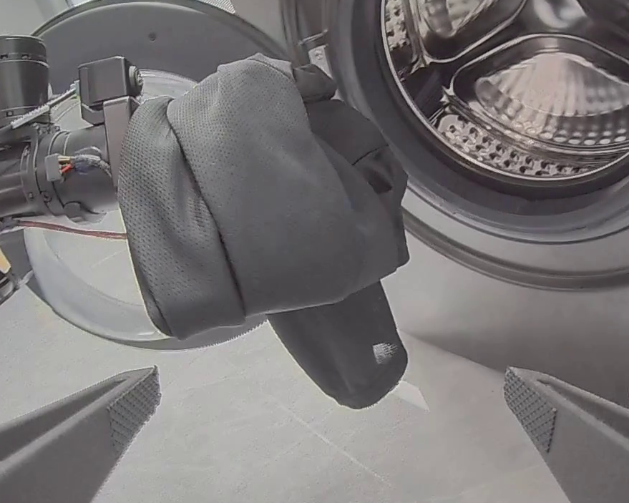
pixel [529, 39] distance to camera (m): 0.435
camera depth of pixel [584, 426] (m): 0.069
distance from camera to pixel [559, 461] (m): 0.078
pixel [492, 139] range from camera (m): 0.560
